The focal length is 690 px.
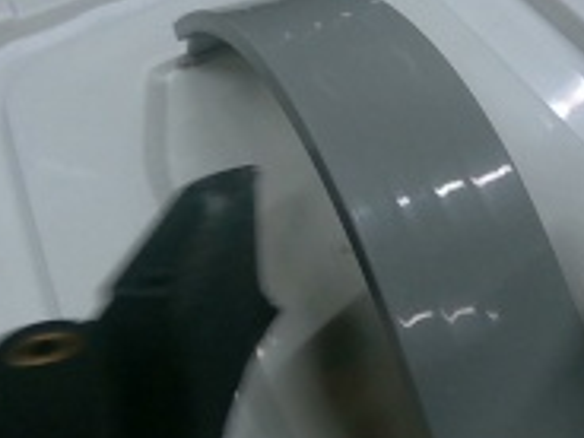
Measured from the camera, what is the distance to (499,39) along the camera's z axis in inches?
11.30

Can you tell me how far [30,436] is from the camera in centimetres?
6.0

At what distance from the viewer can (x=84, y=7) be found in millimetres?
381

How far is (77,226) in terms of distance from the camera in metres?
0.288

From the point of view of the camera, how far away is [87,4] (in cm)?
38.1

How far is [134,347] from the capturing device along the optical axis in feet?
0.248

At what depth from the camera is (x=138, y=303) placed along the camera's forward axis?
0.074m

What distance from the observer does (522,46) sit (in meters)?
0.283

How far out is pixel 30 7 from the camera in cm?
38.0
